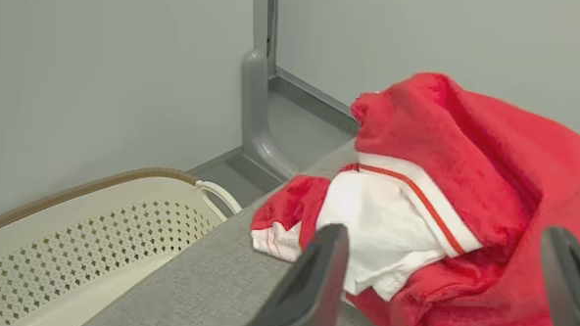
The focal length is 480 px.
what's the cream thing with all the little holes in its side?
it's a plastic laundry basket.
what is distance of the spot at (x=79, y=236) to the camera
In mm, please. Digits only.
662
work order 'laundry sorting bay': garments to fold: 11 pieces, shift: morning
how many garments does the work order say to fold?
it says to fold 11 pieces.
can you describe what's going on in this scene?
a crumpled pile of red and white fabric sits on a grey surface, with a cream perforated basket off to the left. plain pale grey panels stand behind them, and two dark gripper fingers poke in from the bottom and right edges.
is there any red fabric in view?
yes, there's a pile of red fabric on the right.
